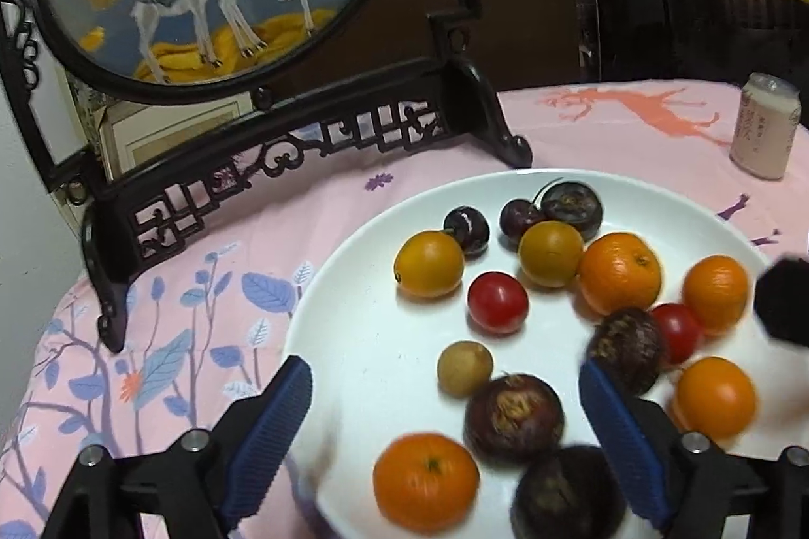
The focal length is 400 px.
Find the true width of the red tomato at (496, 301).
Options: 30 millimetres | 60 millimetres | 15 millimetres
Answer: 30 millimetres
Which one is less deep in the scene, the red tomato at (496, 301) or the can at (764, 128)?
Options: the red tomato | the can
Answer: the red tomato
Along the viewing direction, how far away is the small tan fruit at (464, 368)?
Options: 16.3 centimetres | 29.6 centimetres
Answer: 16.3 centimetres
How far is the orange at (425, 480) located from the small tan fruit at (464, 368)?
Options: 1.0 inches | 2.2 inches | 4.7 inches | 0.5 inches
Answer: 2.2 inches
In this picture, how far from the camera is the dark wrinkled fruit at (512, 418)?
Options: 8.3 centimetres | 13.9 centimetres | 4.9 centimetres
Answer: 13.9 centimetres
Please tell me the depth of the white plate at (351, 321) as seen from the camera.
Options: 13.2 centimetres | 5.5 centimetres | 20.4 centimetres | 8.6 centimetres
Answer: 20.4 centimetres
